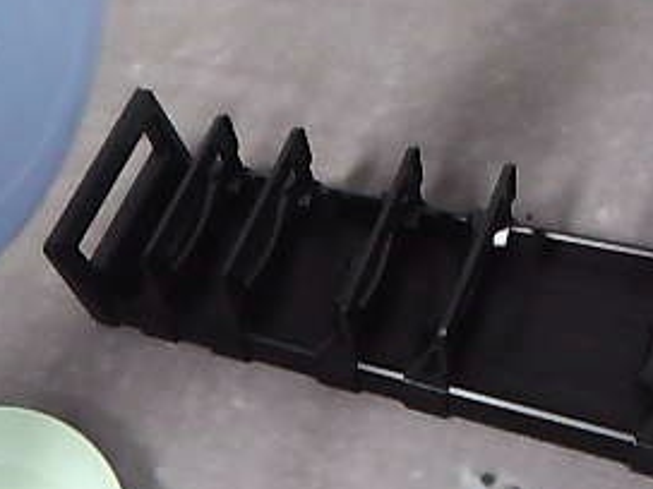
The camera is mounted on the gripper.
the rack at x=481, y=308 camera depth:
58.3 centimetres.
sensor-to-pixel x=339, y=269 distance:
61.1 centimetres.
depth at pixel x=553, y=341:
56.3 centimetres.
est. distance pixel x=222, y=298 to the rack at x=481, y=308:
13.9 centimetres.
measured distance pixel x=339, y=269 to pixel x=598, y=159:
16.0 centimetres.
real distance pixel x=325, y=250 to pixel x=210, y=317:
7.7 centimetres.
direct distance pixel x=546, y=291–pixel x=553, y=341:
3.1 centimetres.
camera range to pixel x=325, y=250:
61.9 centimetres.
